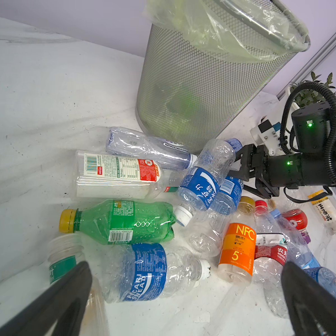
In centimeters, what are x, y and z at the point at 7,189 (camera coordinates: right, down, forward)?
(-23.1, 3.0, 30.3)

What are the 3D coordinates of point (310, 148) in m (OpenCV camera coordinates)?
(0.224, -0.029, 0.273)

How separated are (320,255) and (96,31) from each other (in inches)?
32.16

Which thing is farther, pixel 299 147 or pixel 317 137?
pixel 299 147

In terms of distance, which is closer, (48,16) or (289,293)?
(289,293)

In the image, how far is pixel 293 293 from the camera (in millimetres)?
81

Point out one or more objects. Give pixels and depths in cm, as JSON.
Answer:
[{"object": "Pocari Sweat bottle", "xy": [145, 273], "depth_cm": 25.0}, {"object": "NFC bottle", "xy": [236, 250], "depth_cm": 30.3}, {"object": "flat-sided bottle", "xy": [113, 174], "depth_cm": 29.5}, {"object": "soda bottle", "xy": [124, 223], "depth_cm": 27.3}]

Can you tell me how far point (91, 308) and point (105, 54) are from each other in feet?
1.756

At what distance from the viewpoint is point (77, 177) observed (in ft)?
0.923

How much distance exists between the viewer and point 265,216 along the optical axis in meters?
0.394

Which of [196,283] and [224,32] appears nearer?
[224,32]

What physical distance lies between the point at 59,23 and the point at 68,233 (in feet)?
1.671

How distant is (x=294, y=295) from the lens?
0.080m

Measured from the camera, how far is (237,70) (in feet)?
0.843

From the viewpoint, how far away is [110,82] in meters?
0.482

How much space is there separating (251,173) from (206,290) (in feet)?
0.695

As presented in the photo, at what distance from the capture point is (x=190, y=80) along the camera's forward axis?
0.964 ft

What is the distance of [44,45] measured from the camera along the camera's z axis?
0.464 metres
